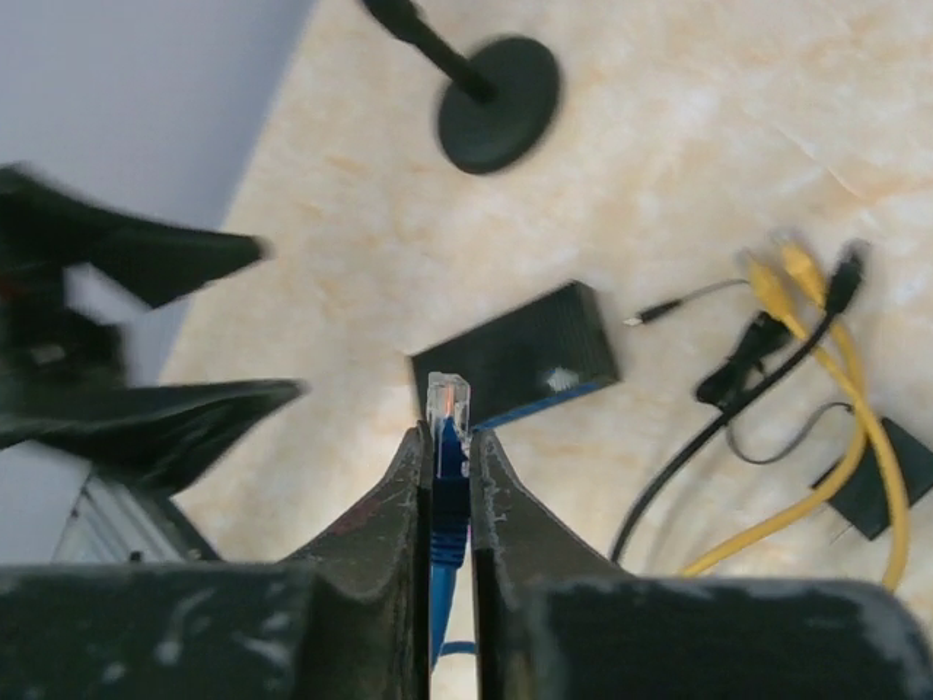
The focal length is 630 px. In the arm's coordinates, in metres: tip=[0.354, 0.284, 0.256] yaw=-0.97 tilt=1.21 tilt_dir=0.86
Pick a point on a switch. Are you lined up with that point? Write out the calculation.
Switch: at (518, 355)
Spot straight below the gripper: (713, 487)
Offset right in the picture ≈ -0.107 m
Offset up in the picture ≈ 0.086 m
Picture right, in the arm's axes = (cos(yaw), sin(yaw)) = (cos(-0.97), sin(-0.97)) = (0.565, -0.825)
Picture up, in the arm's axes = (-sin(yaw), cos(yaw)) = (0.825, 0.565)
Move = offset right × picture right + offset up × picture up = -0.107 × (0.565, -0.825) + 0.086 × (0.825, 0.565) = (0.010, 0.137) m
Goal = tip + move = (0.354, 0.284) + (0.010, 0.137) = (0.364, 0.421) m
Distance to move = √(0.010² + 0.137²) = 0.137 m
Lined up (within 0.02 m)? 0.137 ≥ 0.02, so no
